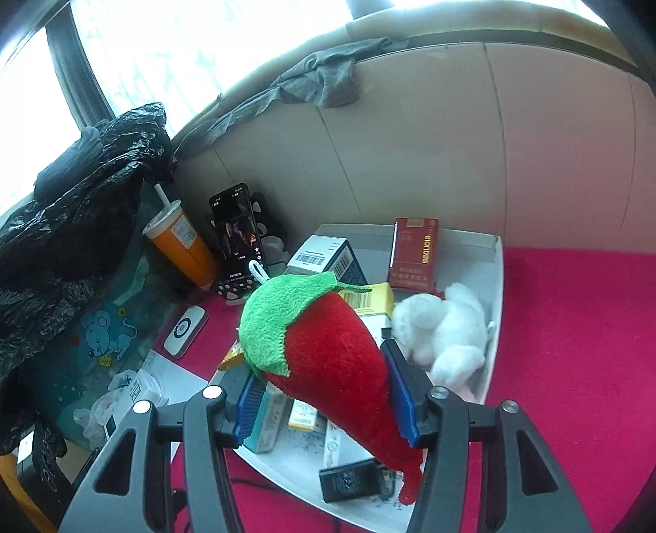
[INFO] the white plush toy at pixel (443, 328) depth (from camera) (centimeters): 18
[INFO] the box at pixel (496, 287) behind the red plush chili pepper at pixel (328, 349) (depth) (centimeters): 13
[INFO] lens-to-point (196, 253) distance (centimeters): 41
